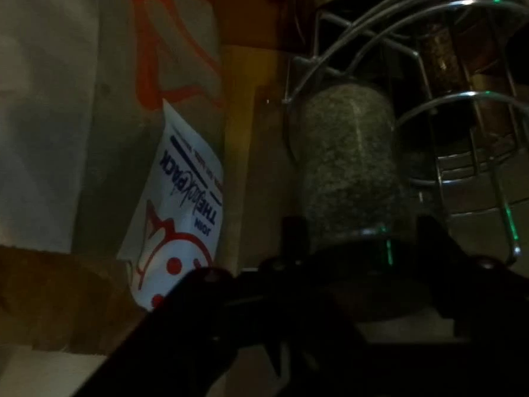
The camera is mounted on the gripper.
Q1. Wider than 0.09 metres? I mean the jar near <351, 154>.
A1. No

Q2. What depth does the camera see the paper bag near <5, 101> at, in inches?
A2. ~5 inches

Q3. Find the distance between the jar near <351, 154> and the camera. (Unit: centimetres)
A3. ~16 centimetres

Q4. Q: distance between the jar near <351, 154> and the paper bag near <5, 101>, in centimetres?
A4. ~11 centimetres

